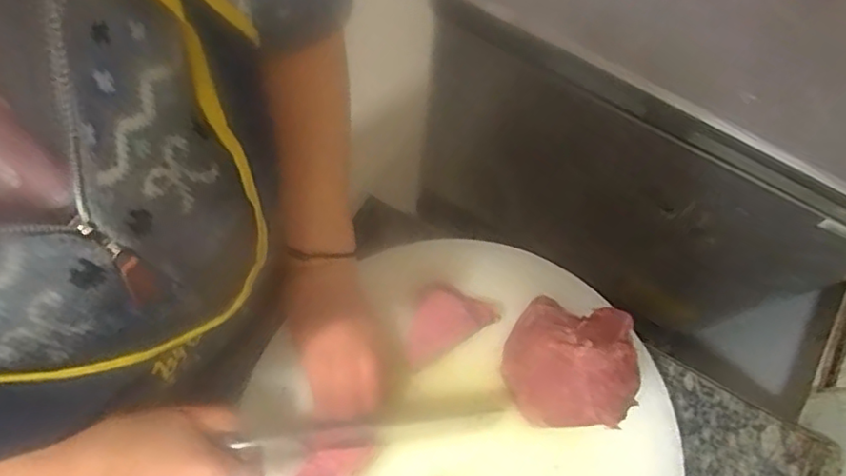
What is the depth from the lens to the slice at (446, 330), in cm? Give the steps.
Edges: (407, 360), (495, 305)
True size parallel to the image plane ≈ 8.7 cm
Size in the image = √((495 - 407)² + (360 - 305)²) = 104 px
Focal length ≈ 610 px
Distance from the camera = focal length × true size / size in the image = 610 × 8.7 / 104 = 51.0 cm
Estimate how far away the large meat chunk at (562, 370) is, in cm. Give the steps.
Edges: (500, 366), (639, 366)
True size parallel to the image plane ≈ 11.2 cm
Size in the image = 639 - 500 = 139 px
Distance from the camera = focal length × true size / size in the image = 610 × 11.2 / 139 = 49.2 cm
